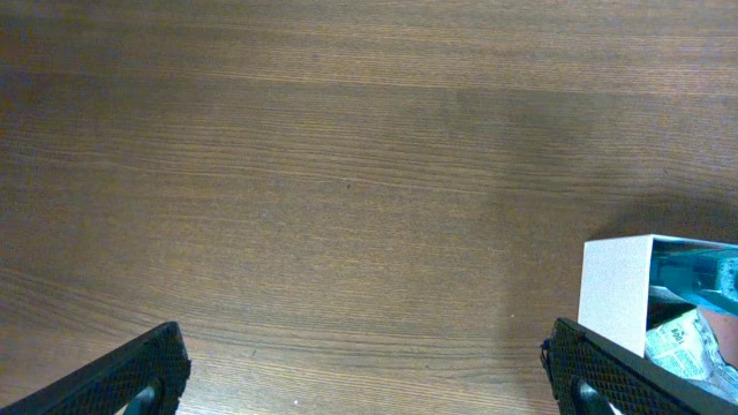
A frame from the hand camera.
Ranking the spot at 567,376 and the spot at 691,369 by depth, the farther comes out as the spot at 691,369.
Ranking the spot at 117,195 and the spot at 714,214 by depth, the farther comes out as the spot at 117,195.
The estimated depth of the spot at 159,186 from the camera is 391 millimeters.
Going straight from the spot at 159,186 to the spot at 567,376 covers 410 millimeters.
